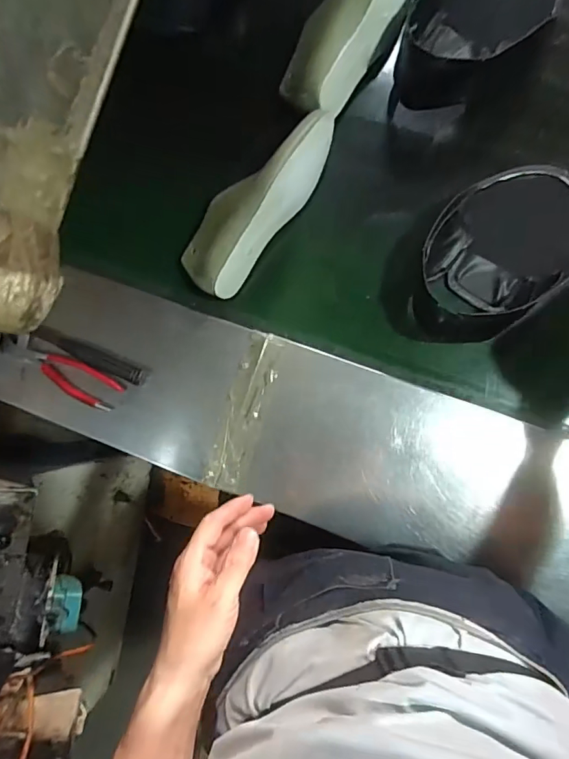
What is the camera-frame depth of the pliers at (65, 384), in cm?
66.9
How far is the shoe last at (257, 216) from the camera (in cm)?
63.6
